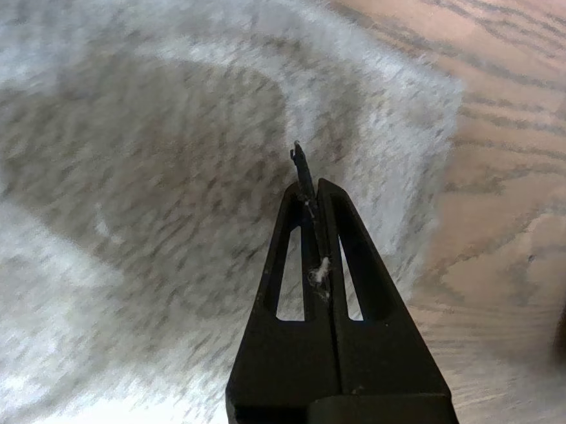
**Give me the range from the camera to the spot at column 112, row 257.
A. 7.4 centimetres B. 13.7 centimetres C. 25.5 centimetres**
B.

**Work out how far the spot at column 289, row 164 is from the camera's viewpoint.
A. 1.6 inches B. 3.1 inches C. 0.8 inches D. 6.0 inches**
D.

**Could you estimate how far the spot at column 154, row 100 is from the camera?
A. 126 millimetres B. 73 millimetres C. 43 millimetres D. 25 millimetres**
A.

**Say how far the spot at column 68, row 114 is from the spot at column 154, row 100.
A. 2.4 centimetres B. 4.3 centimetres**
A.

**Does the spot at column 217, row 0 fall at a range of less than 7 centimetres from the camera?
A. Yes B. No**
B.

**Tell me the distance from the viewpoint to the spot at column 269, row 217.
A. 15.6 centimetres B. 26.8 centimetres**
A.

